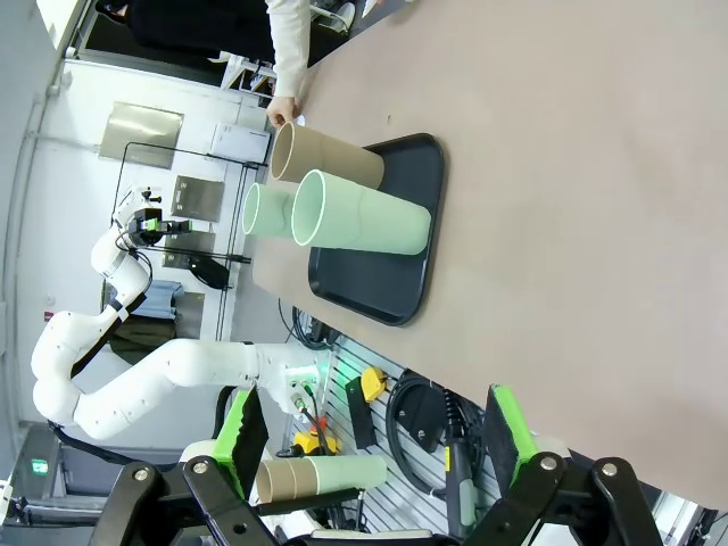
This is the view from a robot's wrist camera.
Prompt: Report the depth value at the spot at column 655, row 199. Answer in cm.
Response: Its depth is about 28 cm.

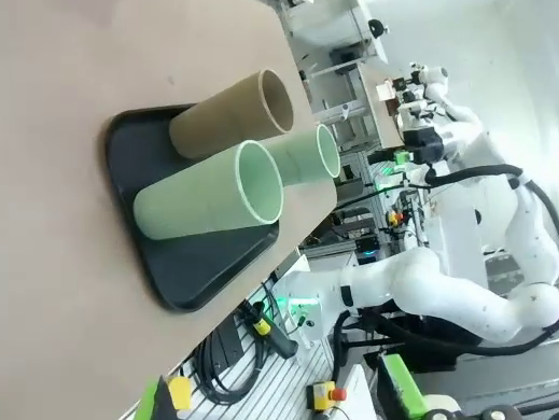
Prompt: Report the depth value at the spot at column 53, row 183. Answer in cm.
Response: Its depth is about 34 cm.

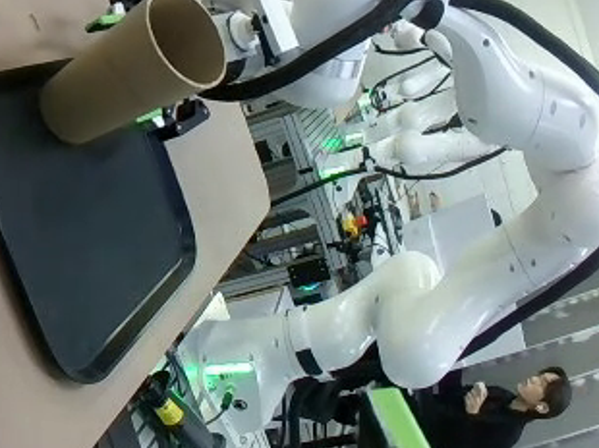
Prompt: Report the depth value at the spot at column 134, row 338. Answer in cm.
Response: Its depth is about 62 cm.

